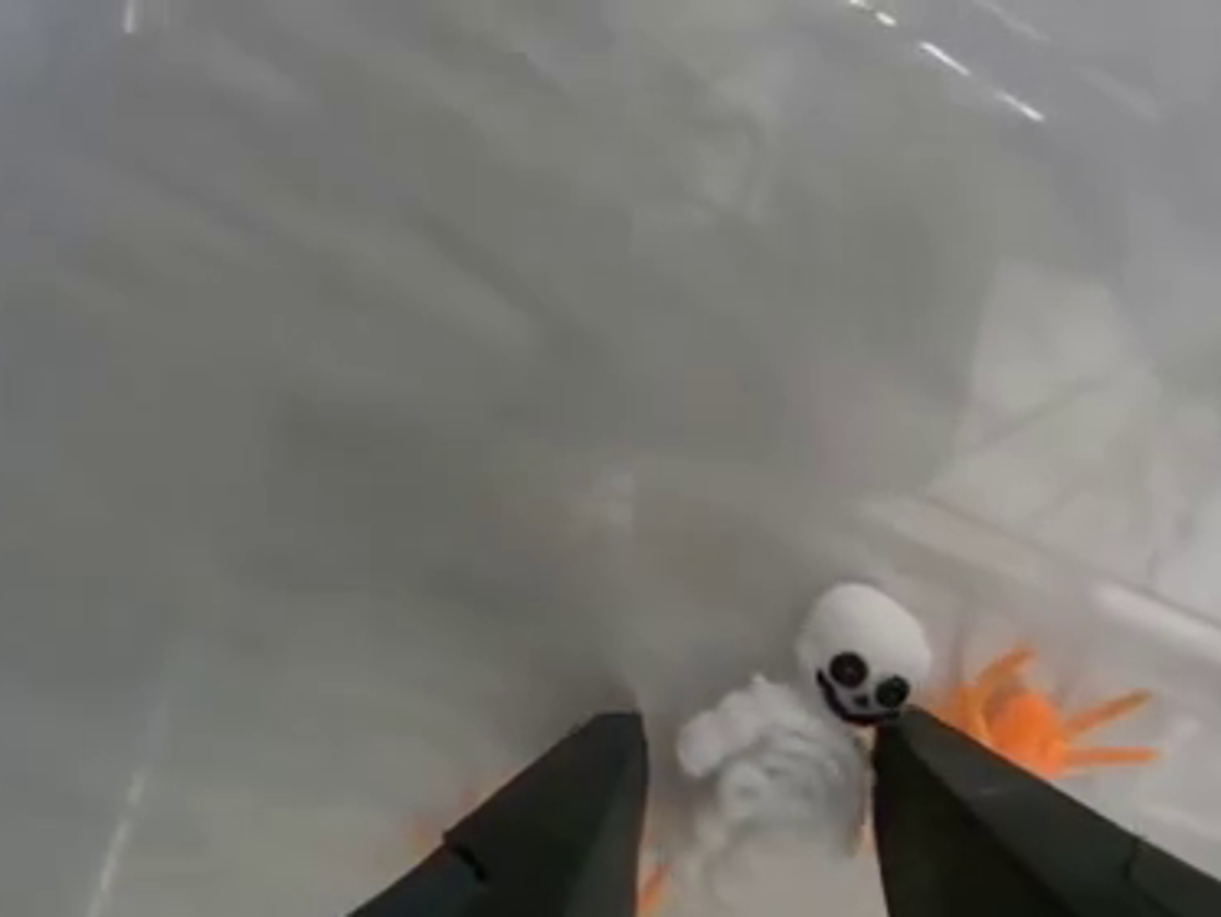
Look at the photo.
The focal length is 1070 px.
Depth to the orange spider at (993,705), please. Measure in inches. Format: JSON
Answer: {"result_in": 4.5}
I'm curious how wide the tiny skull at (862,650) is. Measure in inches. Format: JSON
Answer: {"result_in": 0.5}
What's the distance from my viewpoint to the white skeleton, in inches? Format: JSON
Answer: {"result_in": 4.2}
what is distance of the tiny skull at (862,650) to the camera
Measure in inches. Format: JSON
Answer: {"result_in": 4.1}
